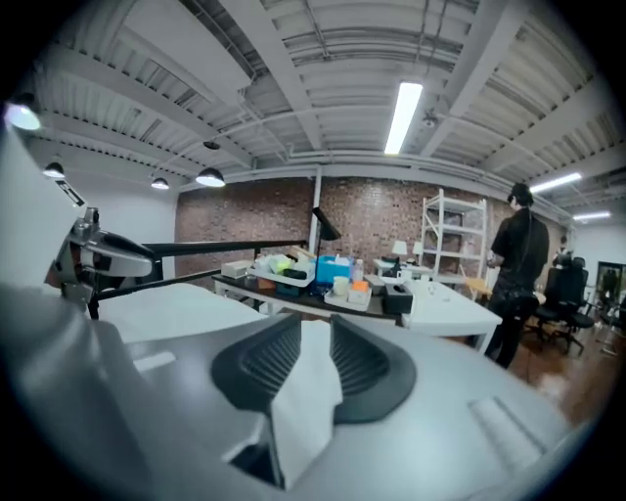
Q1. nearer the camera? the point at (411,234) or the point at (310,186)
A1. The point at (411,234), I think.

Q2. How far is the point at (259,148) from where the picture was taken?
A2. Roughly 2.86 metres from the viewpoint.

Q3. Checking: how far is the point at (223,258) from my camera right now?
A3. The point at (223,258) sits about 3.68 metres away.

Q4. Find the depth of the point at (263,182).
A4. Roughly 3.32 metres from the viewpoint.

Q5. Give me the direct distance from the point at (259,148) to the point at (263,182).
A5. approx 0.80 metres

